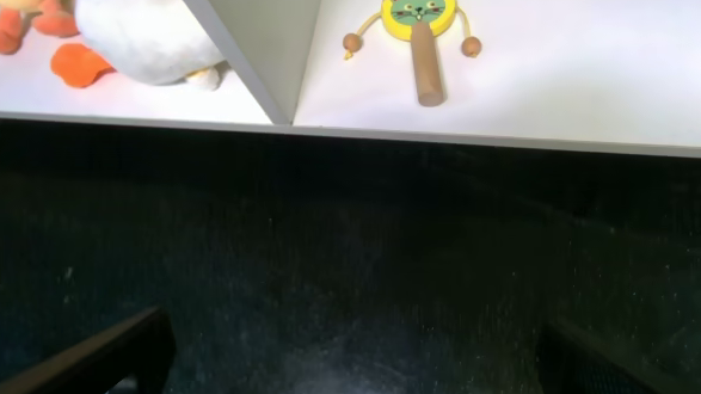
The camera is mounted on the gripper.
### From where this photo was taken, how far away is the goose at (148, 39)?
Roughly 23.7 centimetres from the viewpoint.

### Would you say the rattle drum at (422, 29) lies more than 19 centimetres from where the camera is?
Yep

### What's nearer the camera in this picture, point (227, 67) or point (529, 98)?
Looks like point (529, 98).

